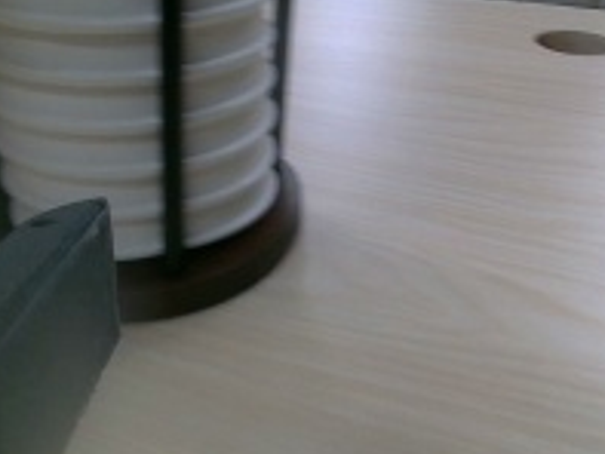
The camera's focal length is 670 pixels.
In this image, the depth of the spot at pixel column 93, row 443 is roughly 0.163 m.
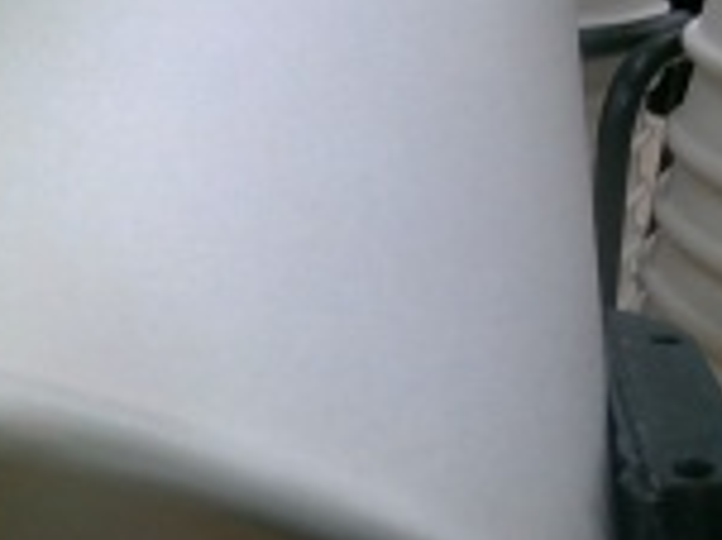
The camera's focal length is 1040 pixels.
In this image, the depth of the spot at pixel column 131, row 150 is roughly 0.071 m.
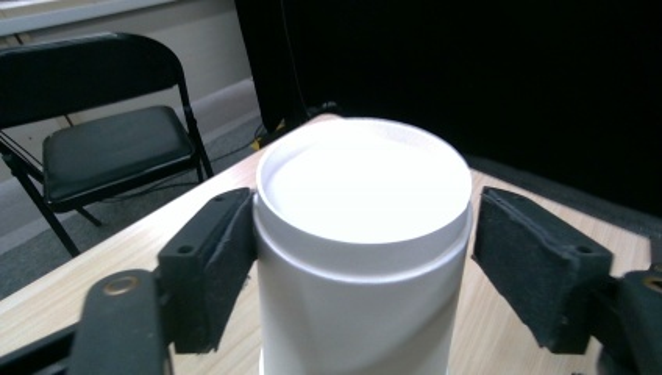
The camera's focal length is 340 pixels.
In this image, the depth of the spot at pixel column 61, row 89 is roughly 0.723 m.
